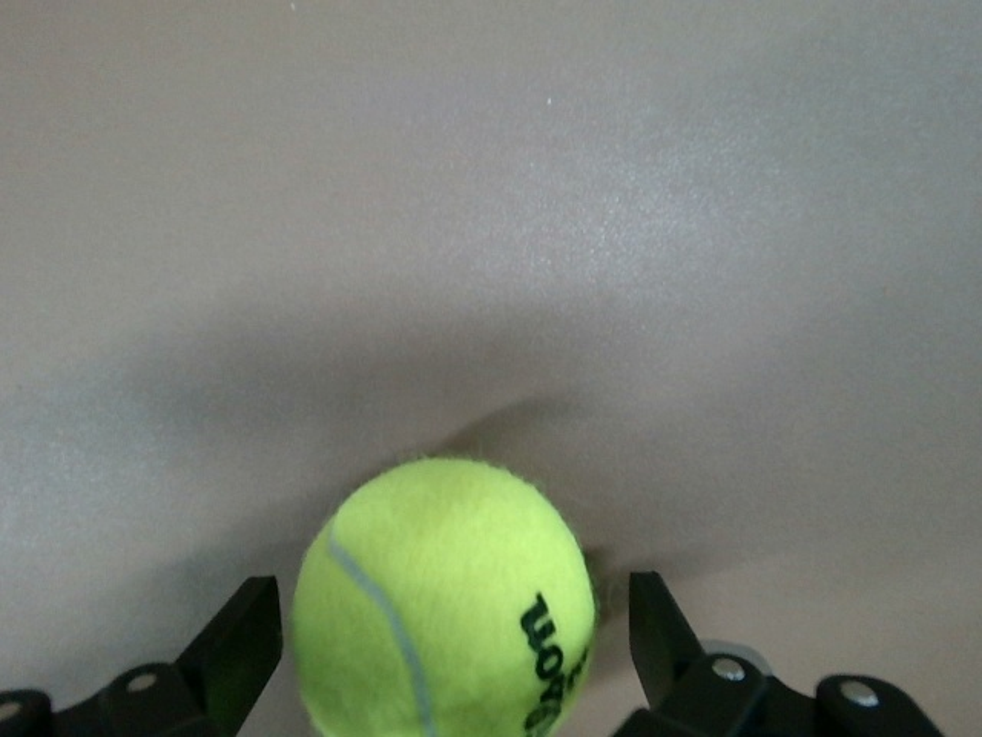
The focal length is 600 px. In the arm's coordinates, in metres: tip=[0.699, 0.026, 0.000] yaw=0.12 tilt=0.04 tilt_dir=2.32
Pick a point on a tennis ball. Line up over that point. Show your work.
Tennis ball: at (444, 602)
Going straight down, the gripper lands at: (455, 587)
Gap right in the image ≈ 0.003 m
Gap up in the image ≈ 0.022 m, after correcting for the viewing angle (in raw pixels, the point is below the landing spot)
Image right, in the arm's axes = (cos(yaw), sin(yaw)) = (cos(0.12), sin(0.12)) = (0.993, 0.120)
Image up, in the arm's axes = (-sin(yaw), cos(yaw)) = (-0.120, 0.993)
Move = gap right × image right + gap up × image up = 0.003 × (0.993, 0.120) + 0.022 × (-0.120, 0.993) = (0.000, 0.022) m
New position = tip + move = (0.699, 0.026) + (0.000, 0.022) = (0.699, 0.048) m
Length of the move = √(0.000² + 0.022²) = 0.022 m
Lined up to begin with (within 0.02 m)? 0.022 ≥ 0.02, so no
